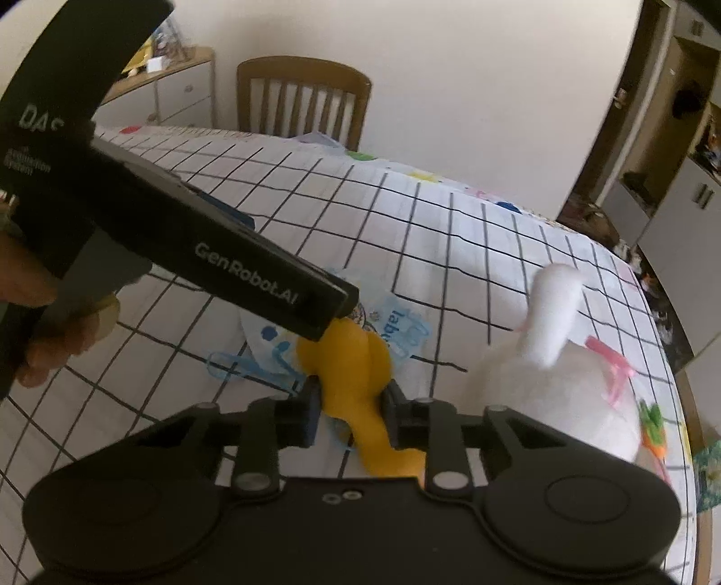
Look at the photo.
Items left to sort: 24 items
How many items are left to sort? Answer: There are 24 items left to sort.
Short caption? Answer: Gripper over a yellow item on a checked tablecloth
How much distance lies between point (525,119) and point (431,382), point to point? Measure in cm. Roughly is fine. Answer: 102 cm.
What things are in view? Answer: A black gripper, a handheld black device, a yellow item, a white plush-looking object, a clear bag with blue print, a checked tablecloth, a wooden chair and some cabinets.
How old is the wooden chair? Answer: I can't tell the chair's age from a photo.
